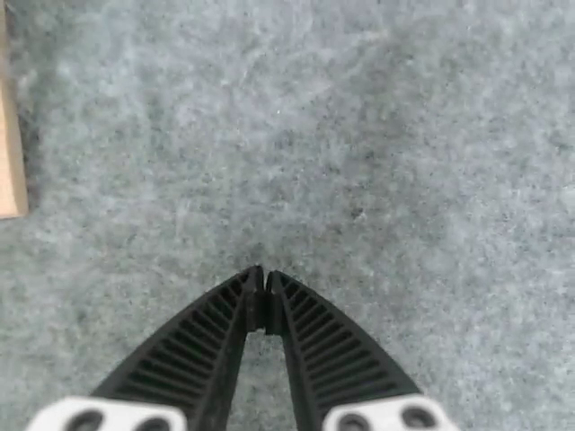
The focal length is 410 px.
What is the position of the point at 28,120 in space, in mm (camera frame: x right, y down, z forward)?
(-82, -29, 131)

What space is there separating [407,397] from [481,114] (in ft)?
0.407

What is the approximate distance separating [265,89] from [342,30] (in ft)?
0.123

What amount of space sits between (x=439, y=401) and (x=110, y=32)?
0.572ft

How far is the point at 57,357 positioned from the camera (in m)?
0.128

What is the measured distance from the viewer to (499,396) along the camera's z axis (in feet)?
0.509

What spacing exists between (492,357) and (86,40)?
0.604 ft

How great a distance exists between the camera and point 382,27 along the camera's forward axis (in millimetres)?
155

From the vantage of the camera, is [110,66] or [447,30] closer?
[110,66]

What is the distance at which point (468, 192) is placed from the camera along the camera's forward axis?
158mm

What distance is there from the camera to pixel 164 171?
137 mm

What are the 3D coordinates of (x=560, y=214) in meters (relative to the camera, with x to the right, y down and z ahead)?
(0.112, 0.001, 0.165)

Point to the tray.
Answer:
(11,153)

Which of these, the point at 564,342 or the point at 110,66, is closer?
the point at 110,66

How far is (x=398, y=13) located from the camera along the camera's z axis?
0.512 feet

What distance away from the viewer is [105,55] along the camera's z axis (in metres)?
0.136

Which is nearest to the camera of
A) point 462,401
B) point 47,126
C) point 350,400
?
point 350,400

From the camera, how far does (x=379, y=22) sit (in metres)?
0.154
